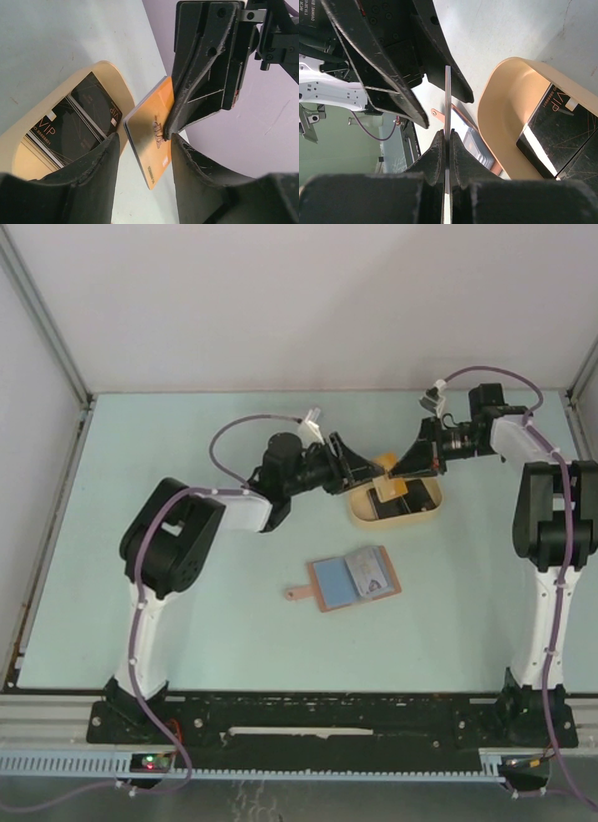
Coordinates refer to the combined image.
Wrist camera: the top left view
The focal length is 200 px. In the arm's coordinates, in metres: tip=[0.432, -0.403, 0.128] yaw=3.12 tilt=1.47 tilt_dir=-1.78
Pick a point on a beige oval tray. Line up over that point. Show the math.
Beige oval tray: pixel (8, 144)
Where the gripper would land: (144, 136)
Offset right in the image ≈ -0.050 m
Offset up in the image ≈ -0.008 m
Image right, in the arm's axes = (cos(yaw), sin(yaw)) = (cos(3.12), sin(3.12)) = (-1.000, 0.022)
Image up, in the arm's axes = (-sin(yaw), cos(yaw)) = (-0.022, -1.000)
Move = offset right × image right + offset up × image up = -0.050 × (-1.000, 0.022) + (-0.008) × (-0.022, -1.000) = (0.050, 0.007) m
Target = tip + move = (0.432, -0.403) + (0.050, 0.007) = (0.482, -0.396) m
Distance to move = √(0.050² + 0.007²) = 0.050 m
Lined up before moving (within 0.02 m)? 0.050 ≥ 0.02, so no
